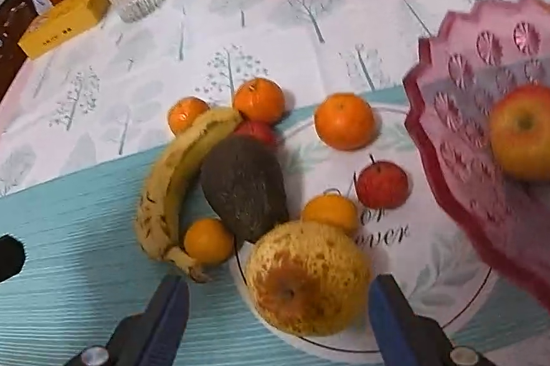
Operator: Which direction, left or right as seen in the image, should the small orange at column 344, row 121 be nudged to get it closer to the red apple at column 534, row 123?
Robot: Right
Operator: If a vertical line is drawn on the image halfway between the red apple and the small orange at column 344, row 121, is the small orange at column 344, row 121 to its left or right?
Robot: Left
